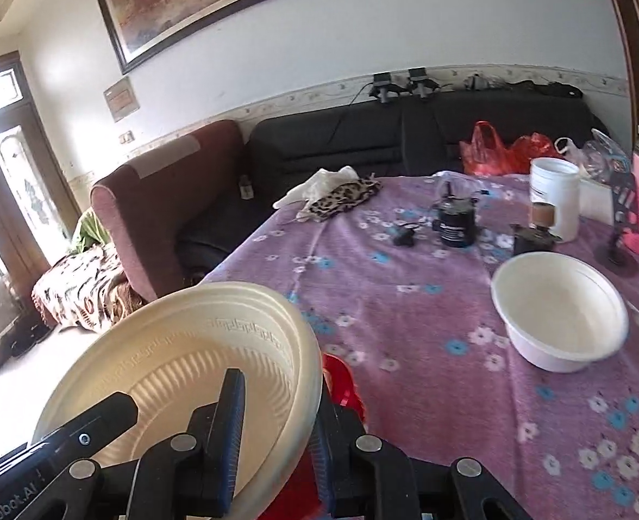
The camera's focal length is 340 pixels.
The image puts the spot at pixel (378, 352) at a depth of 1.1 feet.
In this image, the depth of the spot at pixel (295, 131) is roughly 5.3 feet.
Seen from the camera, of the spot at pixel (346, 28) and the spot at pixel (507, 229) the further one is the spot at pixel (346, 28).
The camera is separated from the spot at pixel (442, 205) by 1.5 feet.
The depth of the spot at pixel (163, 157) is 4.5 feet.
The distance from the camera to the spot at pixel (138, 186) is 4.0 feet.
